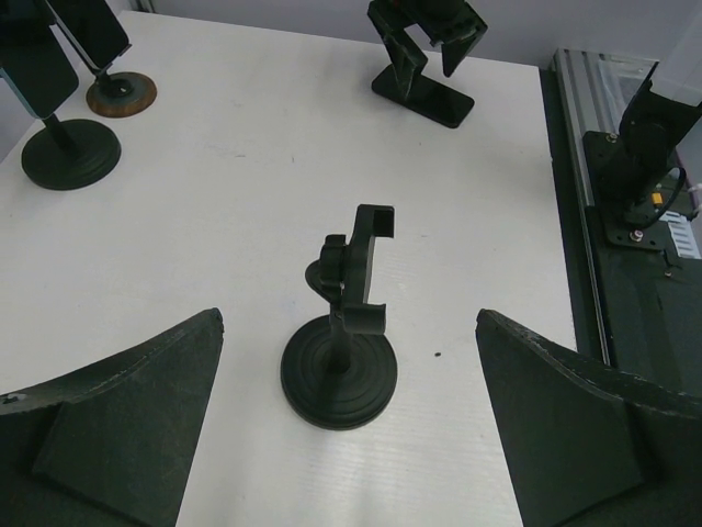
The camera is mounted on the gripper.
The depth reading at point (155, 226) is 0.496 meters.
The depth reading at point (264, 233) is 0.500 meters.
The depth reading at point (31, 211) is 0.496 meters.
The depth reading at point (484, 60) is 0.701 meters.
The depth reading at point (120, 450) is 0.087 meters.
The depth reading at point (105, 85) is 0.593 meters.
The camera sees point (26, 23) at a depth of 0.394 meters.
